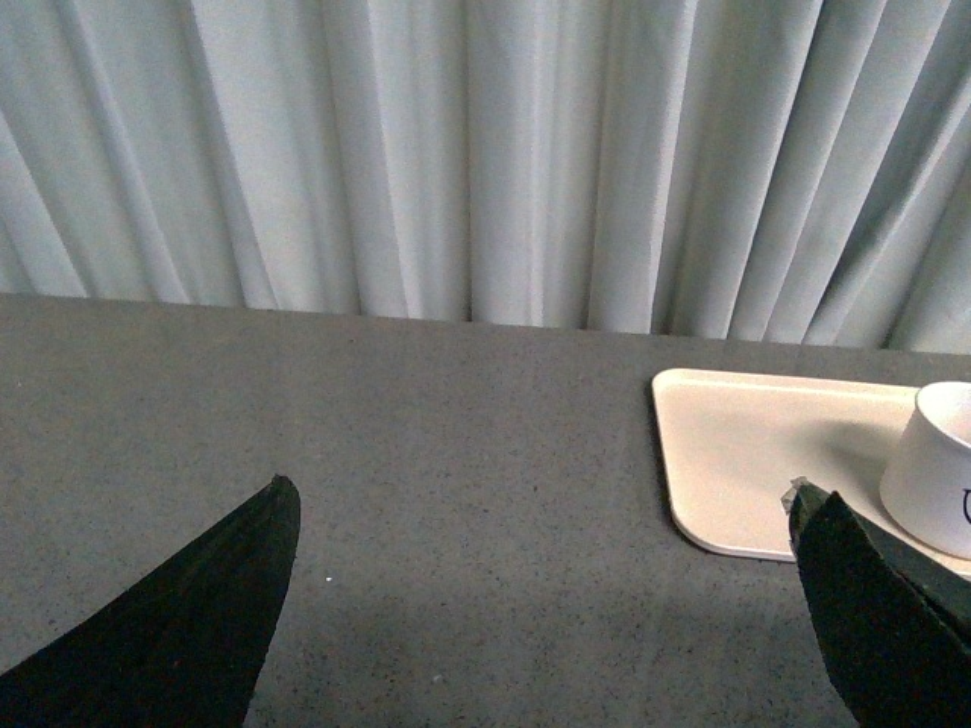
* **the mug at 926,484 sideways correction:** Right by 27.5 centimeters
* **camera-to-mug at 926,484 distance:** 38.5 centimeters
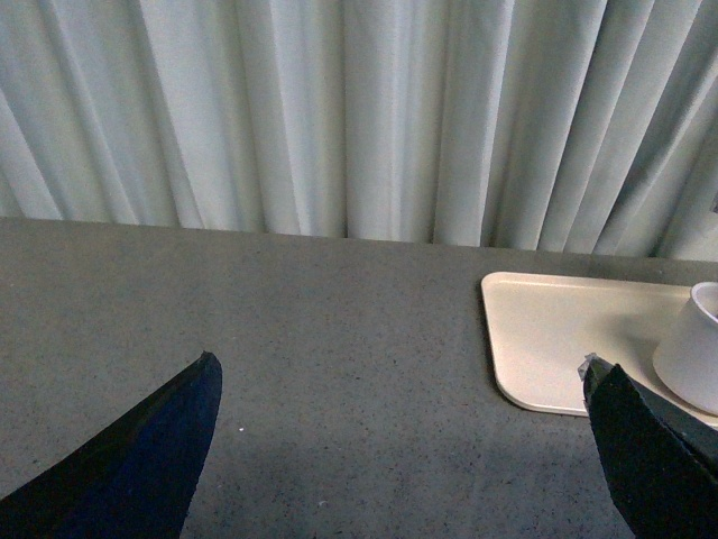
* **the mug at 687,354 sideways correction:** Right by 27.4 centimeters
* **camera-to-mug at 687,354 distance:** 38.1 centimeters
